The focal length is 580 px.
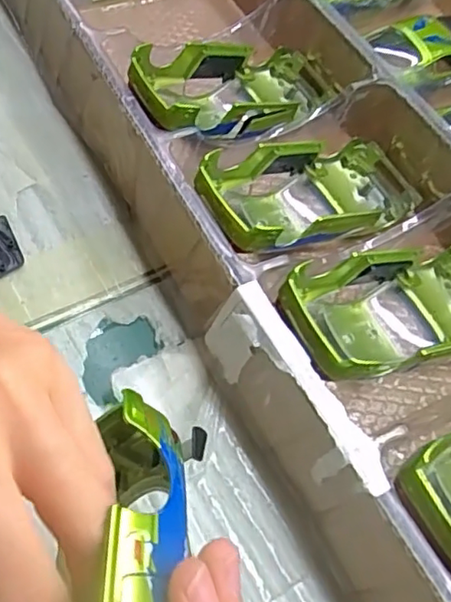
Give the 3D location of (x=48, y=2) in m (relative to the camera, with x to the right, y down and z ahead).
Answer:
(-0.104, -0.175, 0.316)

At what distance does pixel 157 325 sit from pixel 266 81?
18.9 centimetres

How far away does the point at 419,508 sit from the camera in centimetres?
23.3

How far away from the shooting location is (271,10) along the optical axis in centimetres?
36.5

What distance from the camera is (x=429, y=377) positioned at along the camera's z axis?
1.015ft

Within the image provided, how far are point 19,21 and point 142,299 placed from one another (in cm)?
20.9

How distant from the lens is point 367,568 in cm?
23.3

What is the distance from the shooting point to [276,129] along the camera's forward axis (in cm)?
33.3

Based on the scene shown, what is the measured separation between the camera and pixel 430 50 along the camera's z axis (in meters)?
0.39

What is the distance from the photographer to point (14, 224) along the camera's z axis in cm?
28.8

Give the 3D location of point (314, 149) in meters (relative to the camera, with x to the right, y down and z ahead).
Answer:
(0.042, -0.082, 0.325)

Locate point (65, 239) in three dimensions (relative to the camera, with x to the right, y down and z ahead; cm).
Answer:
(-8.8, -3.4, 29.7)

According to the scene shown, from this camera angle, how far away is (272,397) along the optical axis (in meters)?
0.25

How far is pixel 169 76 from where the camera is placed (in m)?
0.33
